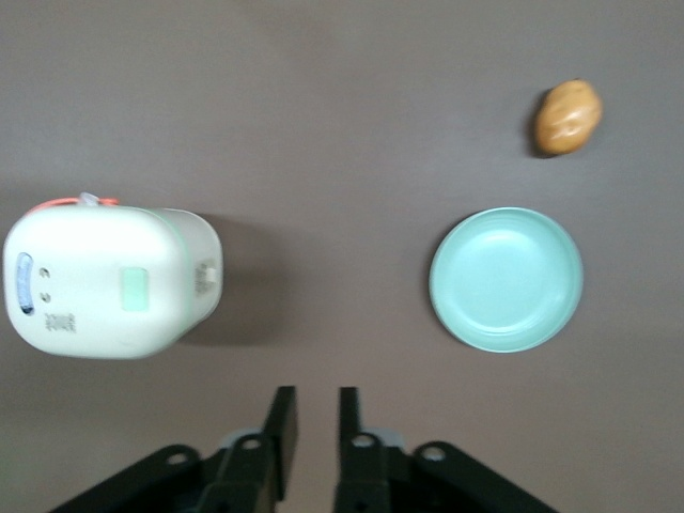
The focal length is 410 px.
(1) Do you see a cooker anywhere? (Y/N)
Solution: Y
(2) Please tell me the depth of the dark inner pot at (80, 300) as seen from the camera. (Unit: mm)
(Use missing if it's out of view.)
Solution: missing
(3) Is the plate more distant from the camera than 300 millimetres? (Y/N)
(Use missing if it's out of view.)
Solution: Y
